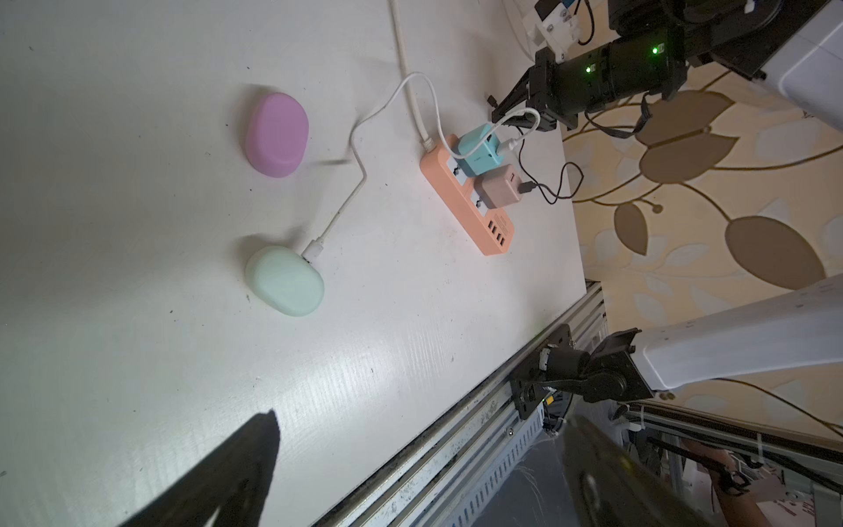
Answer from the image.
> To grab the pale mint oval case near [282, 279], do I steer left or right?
left
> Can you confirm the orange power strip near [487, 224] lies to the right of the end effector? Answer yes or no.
yes
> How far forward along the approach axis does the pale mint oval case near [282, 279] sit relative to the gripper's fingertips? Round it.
13 cm
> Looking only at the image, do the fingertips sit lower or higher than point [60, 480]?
higher
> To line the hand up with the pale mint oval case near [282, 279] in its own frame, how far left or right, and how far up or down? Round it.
10 cm to the left and 2 cm down
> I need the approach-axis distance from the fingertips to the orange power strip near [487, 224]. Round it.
29 cm
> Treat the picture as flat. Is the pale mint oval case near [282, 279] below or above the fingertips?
above
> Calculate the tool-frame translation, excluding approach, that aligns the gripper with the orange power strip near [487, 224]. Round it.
9 cm to the right and 4 cm down
